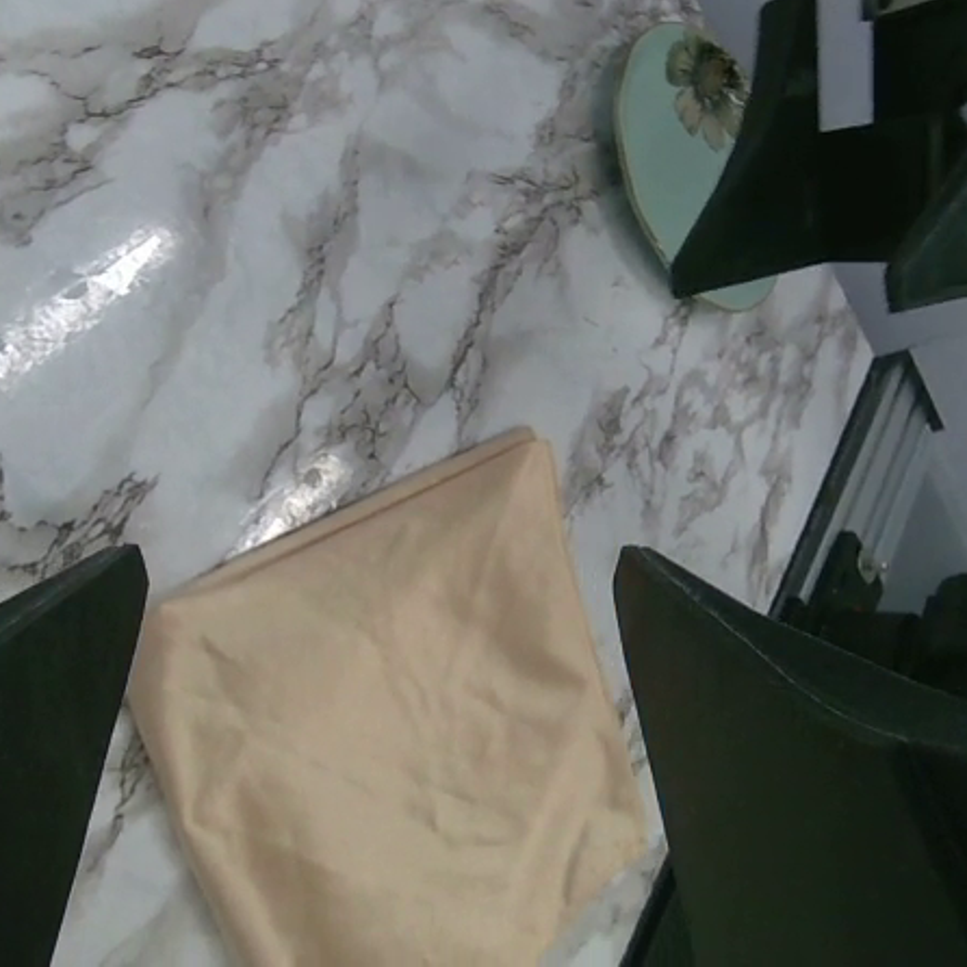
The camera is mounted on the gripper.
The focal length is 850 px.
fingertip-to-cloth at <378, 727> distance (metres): 0.26
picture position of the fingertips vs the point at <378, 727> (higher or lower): higher
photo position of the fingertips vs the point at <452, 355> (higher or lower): lower
